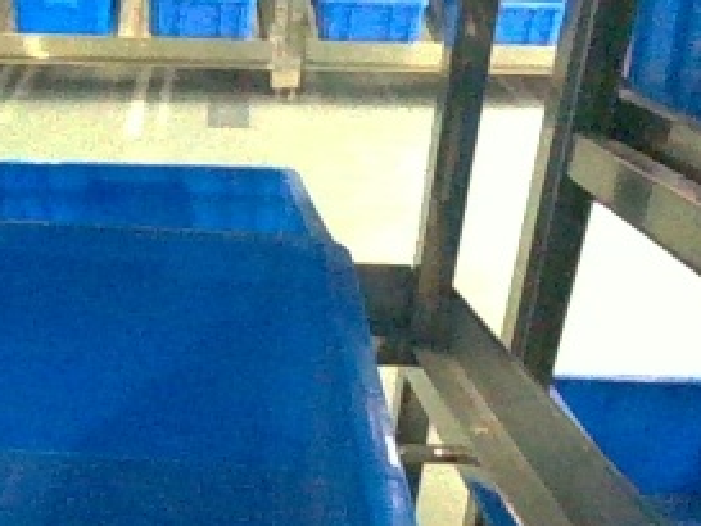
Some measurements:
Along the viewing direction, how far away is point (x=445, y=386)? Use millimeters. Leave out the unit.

1016

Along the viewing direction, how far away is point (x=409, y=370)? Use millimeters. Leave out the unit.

1071

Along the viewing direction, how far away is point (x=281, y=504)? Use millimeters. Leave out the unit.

629

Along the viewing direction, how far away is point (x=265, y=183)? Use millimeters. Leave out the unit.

1064

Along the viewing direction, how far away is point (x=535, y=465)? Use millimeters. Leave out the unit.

822

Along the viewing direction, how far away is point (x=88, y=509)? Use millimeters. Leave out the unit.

612

